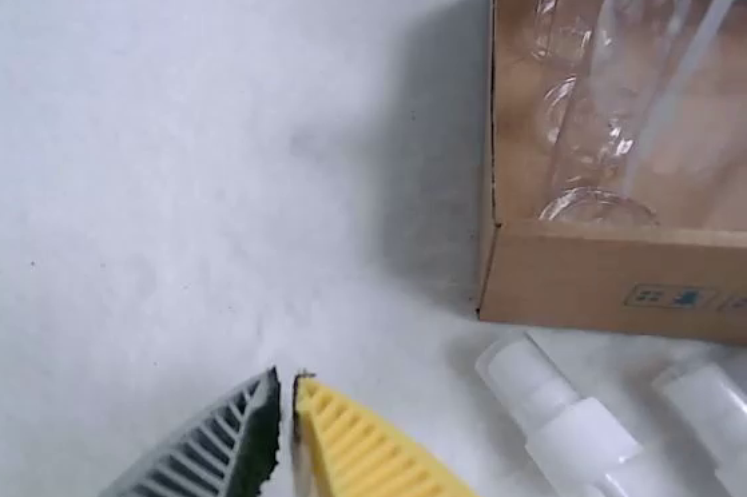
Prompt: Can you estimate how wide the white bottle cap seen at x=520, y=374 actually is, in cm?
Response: 1.6 cm.

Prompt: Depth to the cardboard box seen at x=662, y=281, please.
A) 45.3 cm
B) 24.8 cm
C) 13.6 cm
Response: C

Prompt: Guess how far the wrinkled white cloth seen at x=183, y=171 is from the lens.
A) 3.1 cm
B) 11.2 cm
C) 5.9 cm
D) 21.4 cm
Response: D

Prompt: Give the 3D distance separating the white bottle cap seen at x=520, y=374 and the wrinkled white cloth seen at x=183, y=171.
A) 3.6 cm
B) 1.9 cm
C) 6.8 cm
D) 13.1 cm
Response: D

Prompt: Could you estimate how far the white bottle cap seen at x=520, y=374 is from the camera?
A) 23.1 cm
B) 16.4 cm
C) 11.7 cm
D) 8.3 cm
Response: B

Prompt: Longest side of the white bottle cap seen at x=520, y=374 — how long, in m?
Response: 0.024 m.

